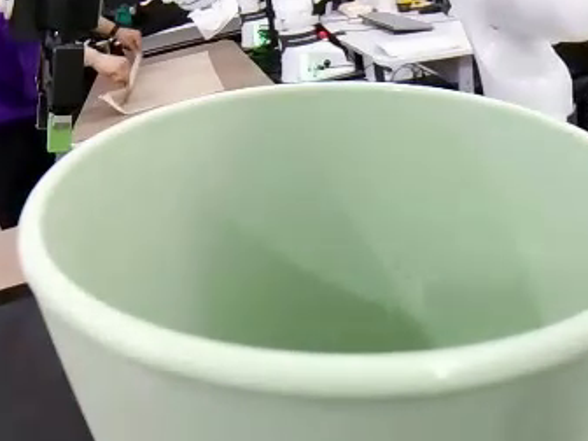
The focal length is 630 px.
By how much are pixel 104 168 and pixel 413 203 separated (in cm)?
5.8

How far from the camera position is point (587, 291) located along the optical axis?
93 mm

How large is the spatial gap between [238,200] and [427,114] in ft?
0.127

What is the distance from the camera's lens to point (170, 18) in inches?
146.78

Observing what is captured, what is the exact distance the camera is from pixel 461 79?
71.77 inches

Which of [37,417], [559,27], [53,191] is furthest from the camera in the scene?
[559,27]

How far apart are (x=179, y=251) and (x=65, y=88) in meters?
0.479

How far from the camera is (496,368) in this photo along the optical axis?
0.052m

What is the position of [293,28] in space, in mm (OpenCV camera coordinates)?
(-8, -545, 1752)

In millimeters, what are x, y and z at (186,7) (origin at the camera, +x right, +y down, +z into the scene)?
(-678, -1325, 3773)

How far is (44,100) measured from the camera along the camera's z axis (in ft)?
1.881

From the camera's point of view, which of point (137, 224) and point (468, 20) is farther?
point (468, 20)

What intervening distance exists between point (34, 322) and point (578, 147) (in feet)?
1.983

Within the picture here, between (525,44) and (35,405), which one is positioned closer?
(35,405)

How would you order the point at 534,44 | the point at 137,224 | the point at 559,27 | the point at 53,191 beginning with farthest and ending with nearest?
1. the point at 534,44
2. the point at 559,27
3. the point at 137,224
4. the point at 53,191

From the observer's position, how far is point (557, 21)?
0.612 metres

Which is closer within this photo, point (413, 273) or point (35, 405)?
point (413, 273)

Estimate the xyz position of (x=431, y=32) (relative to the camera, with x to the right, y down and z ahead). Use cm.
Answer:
(43.6, -62.0, 197.8)

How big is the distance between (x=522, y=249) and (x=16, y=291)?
648 mm

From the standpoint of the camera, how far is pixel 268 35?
243.5 cm

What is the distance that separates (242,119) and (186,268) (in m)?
0.029

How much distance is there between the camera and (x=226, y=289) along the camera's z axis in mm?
125

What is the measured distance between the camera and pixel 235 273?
12.5 centimetres
